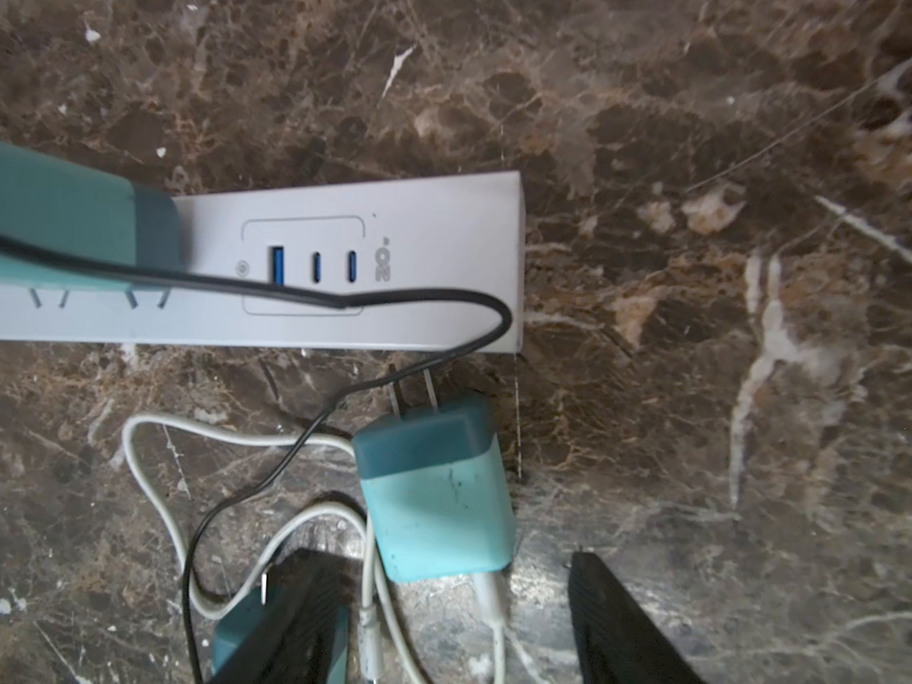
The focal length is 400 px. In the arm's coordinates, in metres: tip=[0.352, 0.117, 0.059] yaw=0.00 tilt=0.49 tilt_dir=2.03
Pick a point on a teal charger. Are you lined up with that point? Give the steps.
Teal charger: pixel (429, 460)
Going straight down, the gripper lands at: (471, 538)
Offset right in the image: about -0.012 m
Offset up in the image: about 0.021 m
Image right, in the arm's axes = (cos(yaw), sin(yaw)) = (cos(0.00), sin(0.00)) = (1.000, 0.000)
Image up, in the arm's axes = (-sin(yaw), cos(yaw)) = (0.000, 1.000)
Move = offset right * image right + offset up * image up = -0.012 * (1.000, 0.000) + 0.021 * (0.000, 1.000) = (-0.012, 0.021) m
Goal = tip + move = (0.352, 0.117) + (-0.012, 0.021) = (0.340, 0.138) m
Length of the move = sqrt((-0.012)^2 + 0.021^2) = 0.024 m
Lined up (within 0.02 m)? 0.024 >= 0.02, so no
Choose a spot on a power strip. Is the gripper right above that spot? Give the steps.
Power strip: pixel (358, 237)
Going straight down, the gripper lands at: (471, 538)
Offset right in the image: about -0.031 m
Offset up in the image: about 0.079 m
Image right, in the arm's axes = (cos(yaw), sin(yaw)) = (cos(0.00), sin(0.00)) = (1.000, 0.000)
Image up, in the arm's axes = (-sin(yaw), cos(yaw)) = (0.000, 1.000)
Move = offset right * image right + offset up * image up = -0.031 * (1.000, 0.000) + 0.079 * (0.000, 1.000) = (-0.031, 0.079) m
Goal = tip + move = (0.352, 0.117) + (-0.031, 0.079) = (0.321, 0.196) m
Length of the move = sqrt((-0.031)^2 + 0.079^2) = 0.085 m
Lined up (within 0.02 m)? 0.085 >= 0.02, so no
